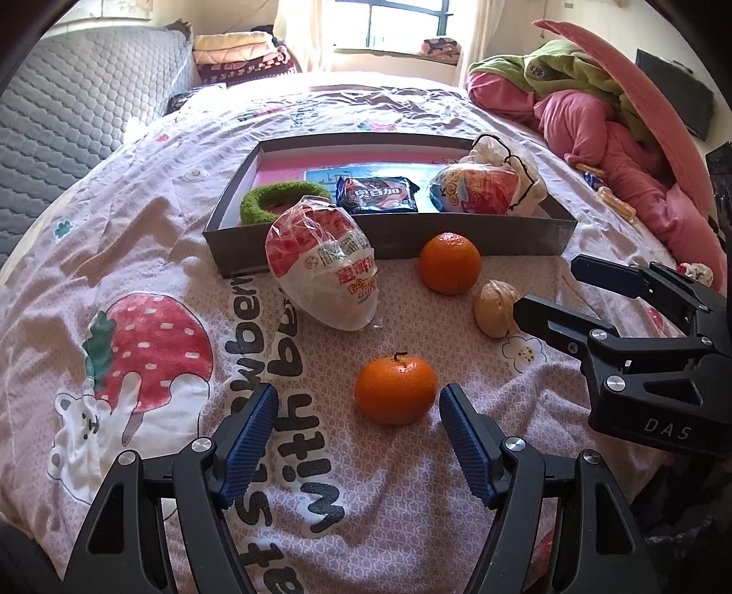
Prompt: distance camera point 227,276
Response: about 18.1 centimetres

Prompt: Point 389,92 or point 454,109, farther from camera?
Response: point 389,92

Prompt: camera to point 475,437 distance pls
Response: about 8.0 centimetres

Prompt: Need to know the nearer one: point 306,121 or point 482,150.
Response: point 482,150

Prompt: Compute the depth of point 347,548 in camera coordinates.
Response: about 8.7 centimetres

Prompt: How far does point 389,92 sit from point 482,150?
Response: about 65.6 centimetres

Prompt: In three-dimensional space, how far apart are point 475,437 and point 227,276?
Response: about 17.8 centimetres

